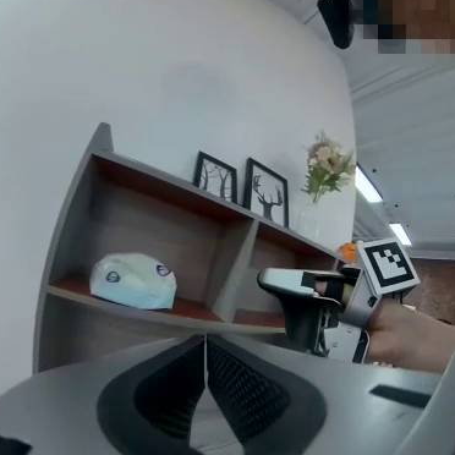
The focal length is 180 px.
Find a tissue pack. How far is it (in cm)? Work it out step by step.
Pixel: (132, 281)
Edge pixels: (92, 269), (175, 290)
Apparent size = sqrt((175 - 92)**2 + (290 - 269)**2) = 86 px
True size ~ 13.8 cm
Distance = focal length * true size / apparent size = 180 * 13.8 / 86 = 28.9 cm
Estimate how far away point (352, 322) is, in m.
0.160
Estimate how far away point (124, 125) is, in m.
0.383
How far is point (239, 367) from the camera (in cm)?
7.3
